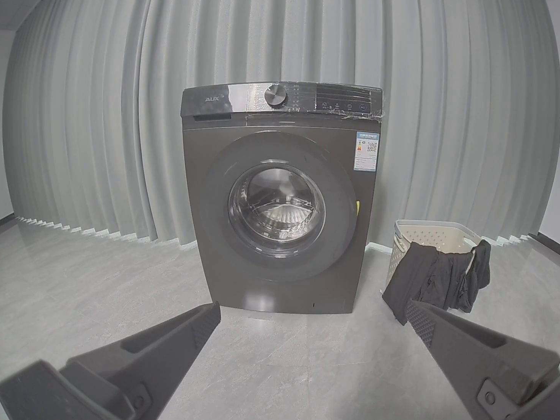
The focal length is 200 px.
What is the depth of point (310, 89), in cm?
49.2
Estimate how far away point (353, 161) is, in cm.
55.6
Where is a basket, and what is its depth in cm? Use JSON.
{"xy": [448, 237], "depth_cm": 87.7}
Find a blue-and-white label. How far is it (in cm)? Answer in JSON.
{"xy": [367, 141], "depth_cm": 53.7}
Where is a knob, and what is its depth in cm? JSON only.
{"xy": [275, 94], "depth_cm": 48.3}
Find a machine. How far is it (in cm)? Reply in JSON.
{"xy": [280, 160], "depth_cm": 53.0}
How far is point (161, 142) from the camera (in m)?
1.02
